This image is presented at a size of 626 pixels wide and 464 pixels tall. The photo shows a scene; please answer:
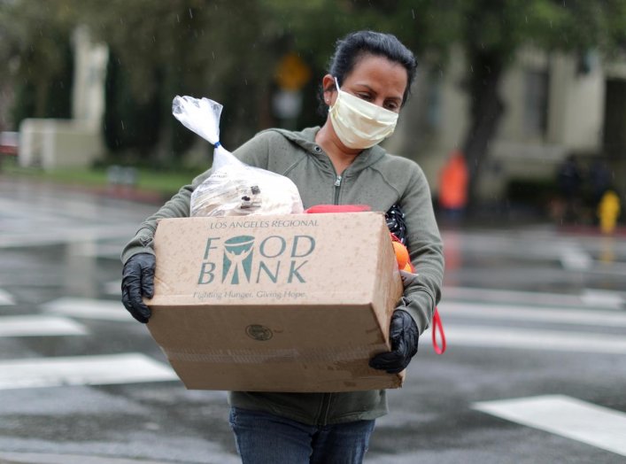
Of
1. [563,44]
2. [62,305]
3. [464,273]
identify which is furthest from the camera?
[563,44]

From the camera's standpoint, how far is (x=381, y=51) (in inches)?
107

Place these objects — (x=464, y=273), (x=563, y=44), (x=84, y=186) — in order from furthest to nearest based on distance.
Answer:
(x=84, y=186) → (x=563, y=44) → (x=464, y=273)

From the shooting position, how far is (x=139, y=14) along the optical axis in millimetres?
25109

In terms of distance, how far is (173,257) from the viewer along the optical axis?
2.48 m

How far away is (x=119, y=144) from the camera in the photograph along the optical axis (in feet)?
138

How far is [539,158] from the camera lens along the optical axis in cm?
2989

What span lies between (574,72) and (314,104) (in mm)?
7994

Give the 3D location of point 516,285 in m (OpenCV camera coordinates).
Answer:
(2.61, 0.69, 12.72)

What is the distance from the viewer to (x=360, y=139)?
9.22ft

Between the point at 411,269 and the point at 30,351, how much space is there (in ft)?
18.2

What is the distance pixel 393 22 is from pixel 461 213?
5.54 m

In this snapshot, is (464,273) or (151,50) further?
(151,50)

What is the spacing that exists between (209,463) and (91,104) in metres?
42.3

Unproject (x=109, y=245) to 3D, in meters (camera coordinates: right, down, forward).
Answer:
(-3.25, 0.22, 15.83)

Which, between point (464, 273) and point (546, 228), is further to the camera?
point (546, 228)

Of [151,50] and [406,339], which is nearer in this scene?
[406,339]

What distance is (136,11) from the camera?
81.7 feet

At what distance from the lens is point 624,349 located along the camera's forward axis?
27.8ft

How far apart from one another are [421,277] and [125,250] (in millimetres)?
787

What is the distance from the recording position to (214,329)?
2441 mm

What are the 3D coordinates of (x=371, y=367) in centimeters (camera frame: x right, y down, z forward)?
(15, 34, 247)

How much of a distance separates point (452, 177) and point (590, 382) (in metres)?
16.2
